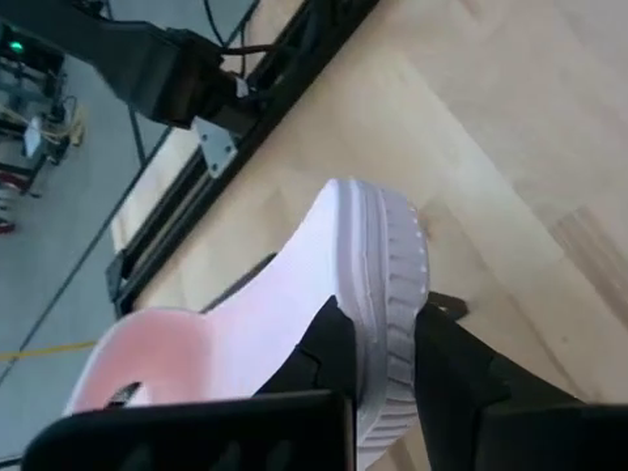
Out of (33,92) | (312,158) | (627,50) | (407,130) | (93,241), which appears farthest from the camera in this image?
(33,92)

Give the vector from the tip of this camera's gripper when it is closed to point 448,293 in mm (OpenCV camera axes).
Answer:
(84, 24, 209)

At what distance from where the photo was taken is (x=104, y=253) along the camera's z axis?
114.89 inches

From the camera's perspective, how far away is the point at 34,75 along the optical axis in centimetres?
398.0

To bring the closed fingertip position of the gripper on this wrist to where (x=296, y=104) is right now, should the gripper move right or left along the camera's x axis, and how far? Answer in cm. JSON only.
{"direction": "left", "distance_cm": 3.8}

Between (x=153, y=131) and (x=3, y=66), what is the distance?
2.137 metres

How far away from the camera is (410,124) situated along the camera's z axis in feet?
1.205

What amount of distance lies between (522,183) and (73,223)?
12.069 ft

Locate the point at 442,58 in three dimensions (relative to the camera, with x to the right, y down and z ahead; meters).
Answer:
(0.111, -0.152, 0.355)

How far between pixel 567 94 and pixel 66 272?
366.9cm

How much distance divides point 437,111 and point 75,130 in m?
4.050

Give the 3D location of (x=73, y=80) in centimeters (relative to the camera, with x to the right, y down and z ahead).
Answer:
(-215.4, -139.9, 398.3)

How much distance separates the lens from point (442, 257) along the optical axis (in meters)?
0.325

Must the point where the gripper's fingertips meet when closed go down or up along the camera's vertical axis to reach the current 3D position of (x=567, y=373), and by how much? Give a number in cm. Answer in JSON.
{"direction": "down", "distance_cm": 6.7}

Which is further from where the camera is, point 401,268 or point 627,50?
point 627,50

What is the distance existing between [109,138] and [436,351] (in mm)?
3524

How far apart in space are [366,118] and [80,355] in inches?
120.92

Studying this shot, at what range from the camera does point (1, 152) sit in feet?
12.861

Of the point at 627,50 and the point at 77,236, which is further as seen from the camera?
the point at 77,236

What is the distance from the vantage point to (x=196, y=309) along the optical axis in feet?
1.810

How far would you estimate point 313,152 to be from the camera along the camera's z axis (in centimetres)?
44.8

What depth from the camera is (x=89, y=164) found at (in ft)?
11.028

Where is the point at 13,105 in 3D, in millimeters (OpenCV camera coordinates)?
(-2596, -1131, 3870)

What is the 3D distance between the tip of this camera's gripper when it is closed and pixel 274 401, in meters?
0.076

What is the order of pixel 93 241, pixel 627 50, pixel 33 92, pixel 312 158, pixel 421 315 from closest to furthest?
pixel 421 315, pixel 627 50, pixel 312 158, pixel 93 241, pixel 33 92

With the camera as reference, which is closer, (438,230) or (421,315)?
(421,315)

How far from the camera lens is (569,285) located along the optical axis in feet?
0.848
